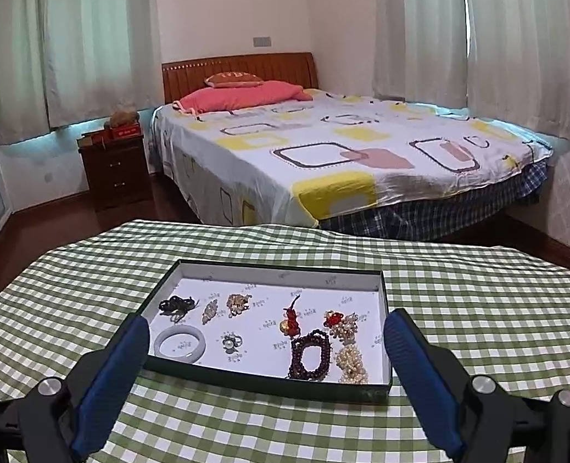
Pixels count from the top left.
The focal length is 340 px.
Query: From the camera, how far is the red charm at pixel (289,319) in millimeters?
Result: 434 millimeters
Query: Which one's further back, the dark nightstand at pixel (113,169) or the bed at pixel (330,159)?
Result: the dark nightstand
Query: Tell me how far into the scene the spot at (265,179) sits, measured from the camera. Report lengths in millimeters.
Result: 785 millimeters
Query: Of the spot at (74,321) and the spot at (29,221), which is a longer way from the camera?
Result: the spot at (29,221)
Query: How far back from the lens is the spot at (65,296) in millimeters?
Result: 490 millimeters
